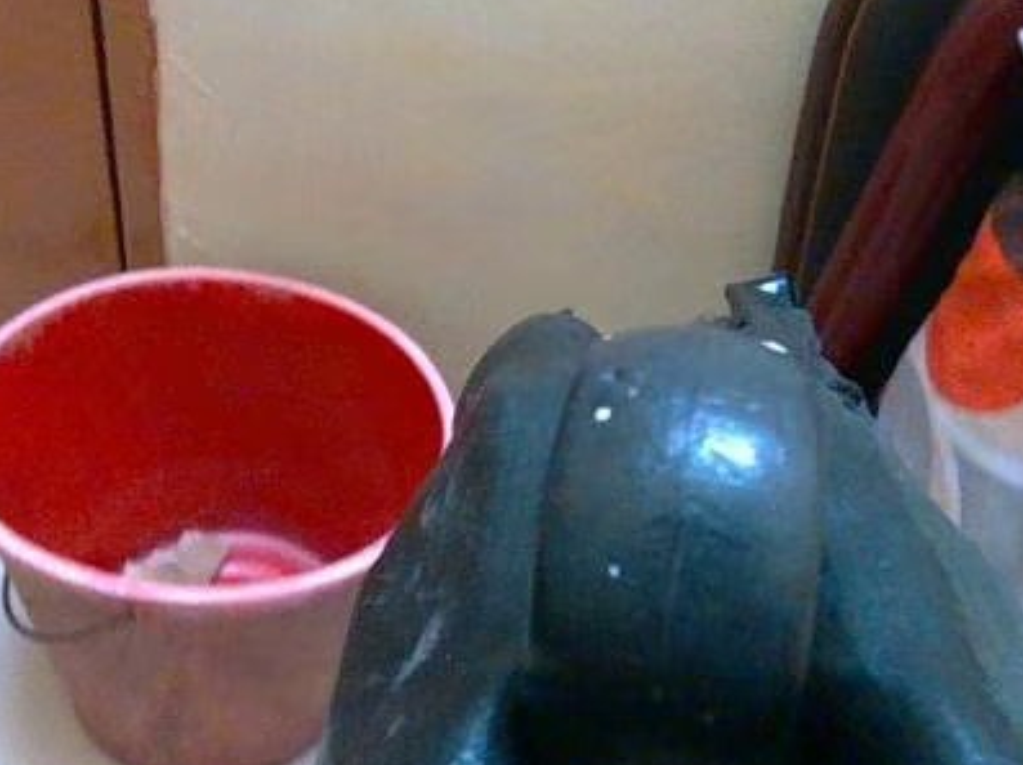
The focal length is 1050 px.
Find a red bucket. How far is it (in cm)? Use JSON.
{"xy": [199, 485], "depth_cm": 79.7}
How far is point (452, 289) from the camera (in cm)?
77.3
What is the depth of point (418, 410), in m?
0.679
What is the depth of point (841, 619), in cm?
5.8
